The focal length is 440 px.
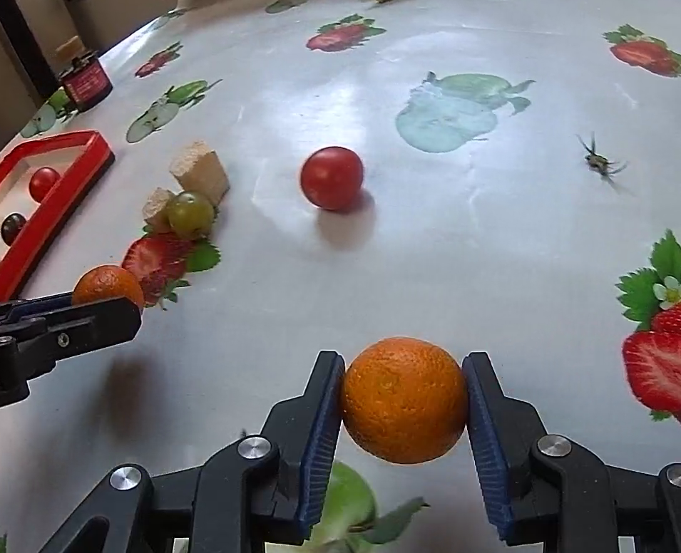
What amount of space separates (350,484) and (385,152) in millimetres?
174

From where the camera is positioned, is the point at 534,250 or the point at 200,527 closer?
the point at 200,527

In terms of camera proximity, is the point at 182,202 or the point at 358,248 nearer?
the point at 358,248

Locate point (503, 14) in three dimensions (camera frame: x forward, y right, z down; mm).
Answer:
(320, 138, -233)

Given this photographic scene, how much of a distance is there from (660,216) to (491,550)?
16.2 centimetres

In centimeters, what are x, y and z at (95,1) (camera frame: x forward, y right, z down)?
(153.8, -121.9, -125.4)

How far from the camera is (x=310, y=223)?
21.9 cm

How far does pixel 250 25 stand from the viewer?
454mm

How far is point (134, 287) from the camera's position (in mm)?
189

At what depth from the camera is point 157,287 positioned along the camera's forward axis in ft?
0.732

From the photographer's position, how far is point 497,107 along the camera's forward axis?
0.238m

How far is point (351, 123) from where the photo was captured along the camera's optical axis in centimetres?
26.3

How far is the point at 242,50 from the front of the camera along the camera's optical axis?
402 mm

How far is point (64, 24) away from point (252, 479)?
88.63 inches

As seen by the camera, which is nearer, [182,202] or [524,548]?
[524,548]

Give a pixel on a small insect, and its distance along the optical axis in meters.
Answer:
(600,164), 0.191 meters

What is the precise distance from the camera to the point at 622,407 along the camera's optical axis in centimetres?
12.5

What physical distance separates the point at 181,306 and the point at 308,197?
8.4 centimetres
